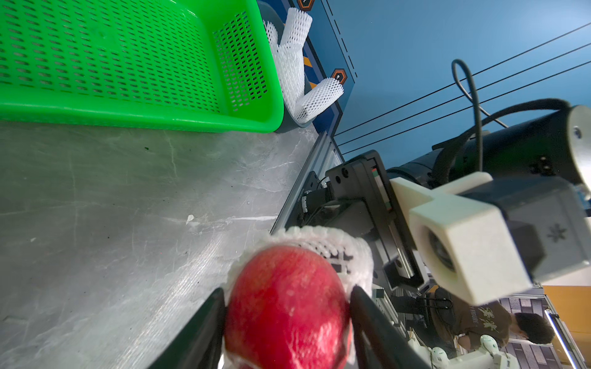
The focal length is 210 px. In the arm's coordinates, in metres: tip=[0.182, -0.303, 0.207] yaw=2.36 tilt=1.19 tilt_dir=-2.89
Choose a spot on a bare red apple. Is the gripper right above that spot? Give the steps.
Bare red apple: pixel (288, 329)
Where the gripper would land: (289, 298)
Gap right in the picture ~ -0.011 m
Gap up in the picture ~ -0.009 m
Picture right, in the arm's axes = (cos(yaw), sin(yaw)) = (cos(2.36), sin(2.36)) = (-0.710, 0.704)
Picture up, in the arm's axes = (-sin(yaw), cos(yaw)) = (-0.704, -0.710)
Move = gap right * picture right + gap up * picture up = -0.011 * (-0.710, 0.704) + (-0.009) * (-0.704, -0.710) = (0.014, -0.001) m
Goal = tip + move = (0.182, -0.303) + (0.014, -0.001) = (0.196, -0.304) m
Distance to move = sqrt(0.014**2 + (-0.001)**2) = 0.014 m
Lined up (within 0.02 m)? 0.014 < 0.02, so yes
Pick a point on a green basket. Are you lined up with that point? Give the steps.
Green basket: pixel (165, 64)
Where the gripper would land: (289, 298)
Gap right in the picture ~ -0.041 m
Gap up in the picture ~ 0.262 m
Picture right, in the arm's axes = (cos(yaw), sin(yaw)) = (cos(2.36), sin(2.36)) = (-0.710, 0.704)
Picture up, in the arm's axes = (-sin(yaw), cos(yaw)) = (-0.704, -0.710)
Move = gap right * picture right + gap up * picture up = -0.041 * (-0.710, 0.704) + 0.262 * (-0.704, -0.710) = (-0.155, -0.215) m
Goal = tip + move = (0.182, -0.303) + (-0.155, -0.215) = (0.027, -0.518) m
Distance to move = sqrt((-0.155)**2 + (-0.215)**2) = 0.265 m
Lined up (within 0.02 m)? 0.265 >= 0.02, so no
